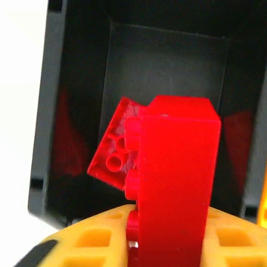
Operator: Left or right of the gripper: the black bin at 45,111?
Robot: left
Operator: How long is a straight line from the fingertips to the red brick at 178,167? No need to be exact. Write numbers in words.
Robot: four centimetres
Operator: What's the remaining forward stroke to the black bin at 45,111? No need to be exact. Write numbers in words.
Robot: four centimetres
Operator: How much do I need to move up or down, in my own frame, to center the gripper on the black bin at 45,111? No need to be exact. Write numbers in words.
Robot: up: three centimetres
